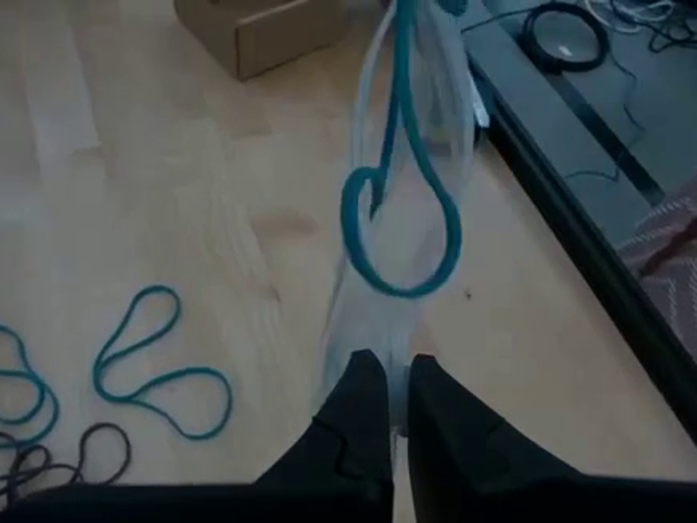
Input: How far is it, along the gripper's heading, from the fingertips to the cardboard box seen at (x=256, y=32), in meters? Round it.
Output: 0.35 m
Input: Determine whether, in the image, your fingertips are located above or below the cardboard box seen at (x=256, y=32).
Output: below
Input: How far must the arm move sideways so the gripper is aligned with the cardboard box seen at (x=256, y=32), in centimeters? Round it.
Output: left: 7 cm
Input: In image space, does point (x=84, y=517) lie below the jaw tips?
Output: yes
